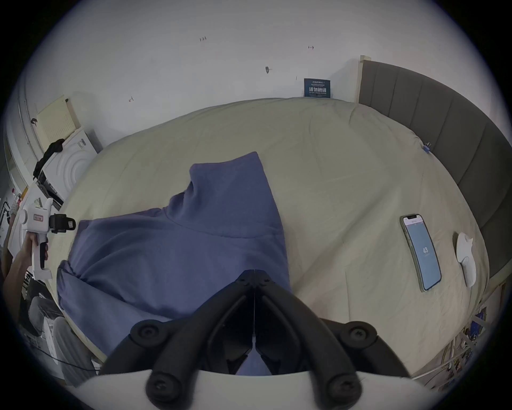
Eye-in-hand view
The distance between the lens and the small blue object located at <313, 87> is 71.6 cm.
